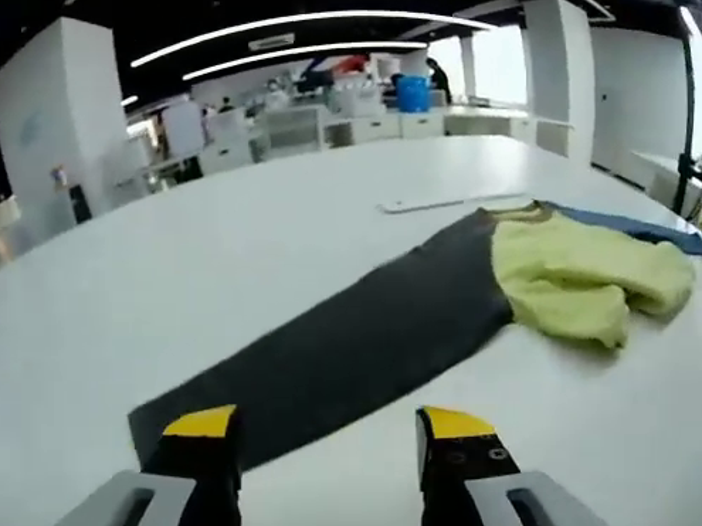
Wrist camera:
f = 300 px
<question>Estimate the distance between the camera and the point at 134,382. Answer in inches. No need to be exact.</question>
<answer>About 8 in from the camera.</answer>
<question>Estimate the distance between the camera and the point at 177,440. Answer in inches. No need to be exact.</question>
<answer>Around 3 in.</answer>
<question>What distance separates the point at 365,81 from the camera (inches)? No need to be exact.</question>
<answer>Around 211 in.</answer>
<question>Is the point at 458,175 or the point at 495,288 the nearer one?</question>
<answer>Should be the point at 495,288.</answer>
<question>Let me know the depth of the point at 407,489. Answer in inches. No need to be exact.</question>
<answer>Approximately 5 in.</answer>
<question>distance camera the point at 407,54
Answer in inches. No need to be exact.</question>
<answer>Roughly 201 in from the viewpoint.</answer>
